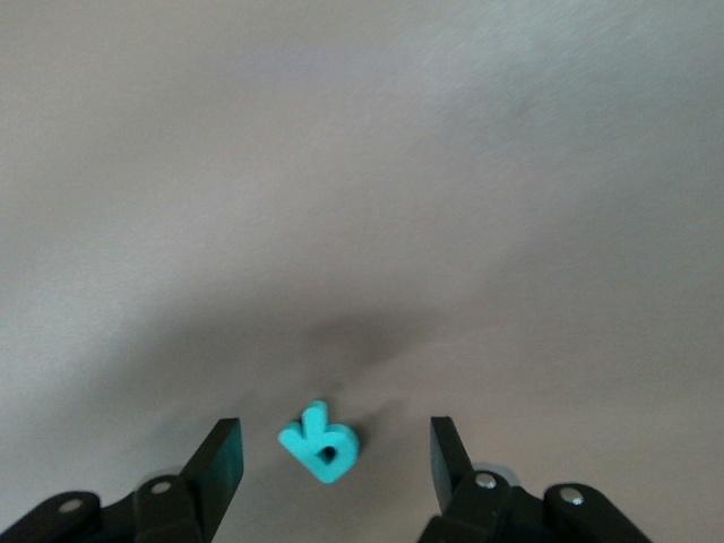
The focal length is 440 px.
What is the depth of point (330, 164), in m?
0.188
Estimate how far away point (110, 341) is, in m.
0.209
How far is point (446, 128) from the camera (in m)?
0.183
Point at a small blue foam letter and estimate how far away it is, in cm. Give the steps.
Position in the image: (325, 447)
Endpoints: (301, 422), (348, 469)
Span in pixels = sqrt((348 - 301)^2 + (469 - 422)^2) = 66 px
Physical span: about 3.2 cm
Distance = focal length * physical span / span in pixels = 440 * 3.2 / 66 = 21.3 cm
